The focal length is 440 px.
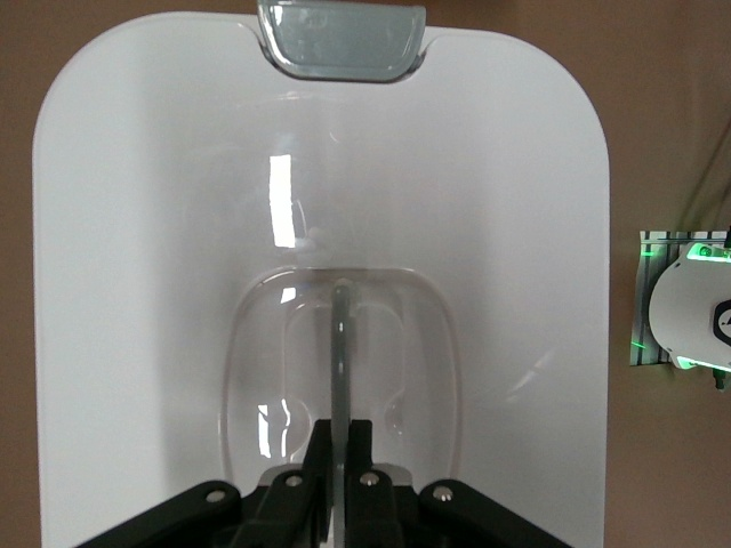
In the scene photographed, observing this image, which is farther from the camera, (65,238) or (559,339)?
(559,339)

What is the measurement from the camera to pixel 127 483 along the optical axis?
17.1 cm

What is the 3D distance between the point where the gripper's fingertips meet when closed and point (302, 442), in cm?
3.6

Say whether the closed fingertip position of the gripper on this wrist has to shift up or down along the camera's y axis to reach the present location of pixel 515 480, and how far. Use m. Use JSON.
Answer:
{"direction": "down", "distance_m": 0.028}

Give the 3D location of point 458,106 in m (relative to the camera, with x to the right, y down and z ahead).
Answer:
(0.037, -0.071, 0.181)

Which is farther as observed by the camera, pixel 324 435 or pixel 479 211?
pixel 479 211

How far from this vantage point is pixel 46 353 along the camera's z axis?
0.532 feet

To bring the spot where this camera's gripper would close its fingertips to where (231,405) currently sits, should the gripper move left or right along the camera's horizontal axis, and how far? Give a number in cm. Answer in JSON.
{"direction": "left", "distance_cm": 5.0}

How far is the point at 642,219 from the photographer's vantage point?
0.62m

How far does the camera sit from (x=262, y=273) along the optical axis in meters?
0.19

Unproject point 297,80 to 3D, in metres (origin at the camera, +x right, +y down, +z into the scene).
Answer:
(-0.029, -0.080, 0.177)

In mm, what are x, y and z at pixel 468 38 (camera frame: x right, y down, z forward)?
(40, -96, 175)

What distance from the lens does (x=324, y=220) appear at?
0.19 meters

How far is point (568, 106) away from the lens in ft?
0.59

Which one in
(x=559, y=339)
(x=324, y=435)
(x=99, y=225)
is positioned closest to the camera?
(x=324, y=435)

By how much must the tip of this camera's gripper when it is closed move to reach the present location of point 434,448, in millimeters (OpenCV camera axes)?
(40, 14, 35)

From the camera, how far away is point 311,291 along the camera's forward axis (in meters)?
0.19

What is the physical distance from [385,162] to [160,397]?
0.445 ft

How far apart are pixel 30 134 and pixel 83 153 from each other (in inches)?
12.96

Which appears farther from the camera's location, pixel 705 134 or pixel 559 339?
pixel 705 134

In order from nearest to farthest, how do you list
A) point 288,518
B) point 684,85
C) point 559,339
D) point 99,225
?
point 288,518, point 99,225, point 559,339, point 684,85

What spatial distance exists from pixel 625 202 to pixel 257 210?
588 millimetres

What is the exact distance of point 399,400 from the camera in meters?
0.20

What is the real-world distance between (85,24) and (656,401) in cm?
85.6

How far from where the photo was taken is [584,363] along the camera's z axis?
0.633 feet

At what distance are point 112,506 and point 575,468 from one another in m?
0.19
